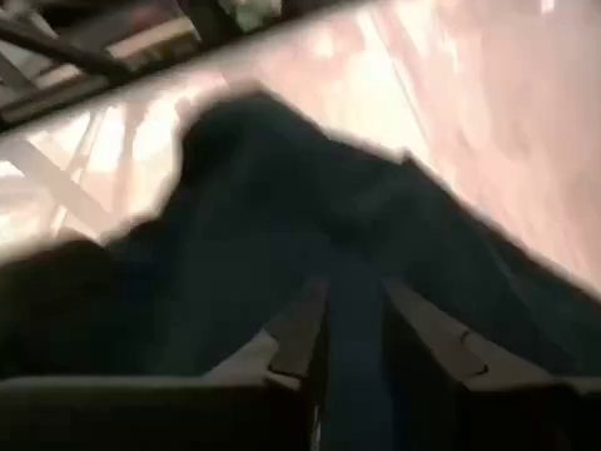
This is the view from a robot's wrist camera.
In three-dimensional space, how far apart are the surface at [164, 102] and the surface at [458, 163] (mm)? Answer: 364 millimetres.
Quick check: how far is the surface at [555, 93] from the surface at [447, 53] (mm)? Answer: 111 millimetres.
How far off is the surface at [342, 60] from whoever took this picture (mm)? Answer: 420 millimetres.
